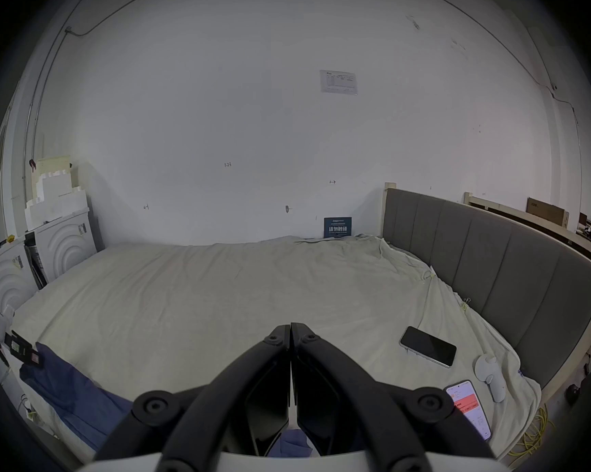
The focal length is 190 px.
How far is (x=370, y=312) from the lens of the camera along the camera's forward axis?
0.490 metres

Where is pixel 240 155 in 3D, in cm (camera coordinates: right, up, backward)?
(-31.5, 46.3, -102.8)

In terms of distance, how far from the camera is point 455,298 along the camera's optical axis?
1.469ft

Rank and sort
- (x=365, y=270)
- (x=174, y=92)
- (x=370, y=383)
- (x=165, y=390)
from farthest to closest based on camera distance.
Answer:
(x=174, y=92) → (x=365, y=270) → (x=165, y=390) → (x=370, y=383)

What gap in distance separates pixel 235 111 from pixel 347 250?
99.4 centimetres

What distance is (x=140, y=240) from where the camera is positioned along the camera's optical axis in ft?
3.715

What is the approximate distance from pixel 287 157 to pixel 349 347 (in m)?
0.980

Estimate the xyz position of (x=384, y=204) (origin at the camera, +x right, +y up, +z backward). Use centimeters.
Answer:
(53.7, 19.3, -109.2)

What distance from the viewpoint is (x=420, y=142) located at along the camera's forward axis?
40.71 inches

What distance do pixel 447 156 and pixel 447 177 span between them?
0.154 metres

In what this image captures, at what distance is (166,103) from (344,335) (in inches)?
59.74

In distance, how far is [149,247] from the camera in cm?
102.1

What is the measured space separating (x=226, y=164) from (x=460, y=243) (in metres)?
1.175

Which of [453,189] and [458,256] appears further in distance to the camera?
[453,189]

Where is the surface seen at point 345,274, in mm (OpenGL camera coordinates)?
(187, -143, -700)

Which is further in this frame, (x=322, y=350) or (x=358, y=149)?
(x=358, y=149)

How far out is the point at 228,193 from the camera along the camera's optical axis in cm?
108.9

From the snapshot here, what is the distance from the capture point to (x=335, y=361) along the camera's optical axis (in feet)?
0.214

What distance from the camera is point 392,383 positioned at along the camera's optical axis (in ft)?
0.929

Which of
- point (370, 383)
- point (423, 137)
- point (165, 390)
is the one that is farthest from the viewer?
point (423, 137)

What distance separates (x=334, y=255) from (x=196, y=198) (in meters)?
0.873

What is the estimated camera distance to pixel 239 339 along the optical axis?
16.60 inches

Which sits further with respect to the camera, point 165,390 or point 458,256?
point 458,256
